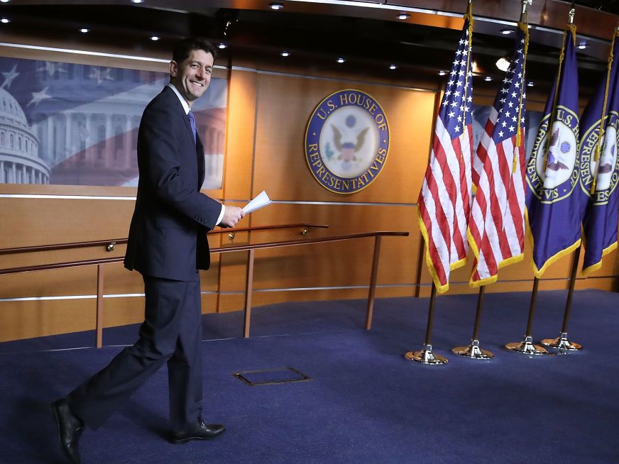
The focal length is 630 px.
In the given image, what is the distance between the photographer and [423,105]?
6.54 meters

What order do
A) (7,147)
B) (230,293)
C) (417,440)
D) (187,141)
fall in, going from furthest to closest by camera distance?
(230,293)
(7,147)
(417,440)
(187,141)

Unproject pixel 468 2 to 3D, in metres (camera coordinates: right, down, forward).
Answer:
(1.01, -1.45, 3.93)

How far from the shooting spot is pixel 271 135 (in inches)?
234

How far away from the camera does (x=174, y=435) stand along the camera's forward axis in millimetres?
2785

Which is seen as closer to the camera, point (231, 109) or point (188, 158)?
point (188, 158)

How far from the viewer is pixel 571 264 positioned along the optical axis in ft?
25.2

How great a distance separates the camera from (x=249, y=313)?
462 centimetres

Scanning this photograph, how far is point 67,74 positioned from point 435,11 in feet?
9.67

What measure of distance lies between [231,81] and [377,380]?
3101mm

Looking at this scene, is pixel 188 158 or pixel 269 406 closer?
pixel 188 158

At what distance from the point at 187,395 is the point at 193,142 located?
1.09 meters

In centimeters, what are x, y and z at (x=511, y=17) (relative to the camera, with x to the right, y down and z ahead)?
(142, -151, 436)

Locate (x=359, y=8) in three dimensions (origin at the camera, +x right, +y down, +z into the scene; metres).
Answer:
(0.33, -1.48, 4.12)

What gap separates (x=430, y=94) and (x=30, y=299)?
4.32 metres

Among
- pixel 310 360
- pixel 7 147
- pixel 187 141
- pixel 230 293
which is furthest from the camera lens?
pixel 230 293

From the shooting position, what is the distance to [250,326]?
5258mm

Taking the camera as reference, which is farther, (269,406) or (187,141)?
(269,406)

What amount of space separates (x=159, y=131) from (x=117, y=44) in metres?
3.14

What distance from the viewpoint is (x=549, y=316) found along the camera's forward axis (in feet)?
19.6

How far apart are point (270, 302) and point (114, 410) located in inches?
145

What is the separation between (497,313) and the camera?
5968 millimetres

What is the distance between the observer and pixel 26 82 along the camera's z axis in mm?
4969
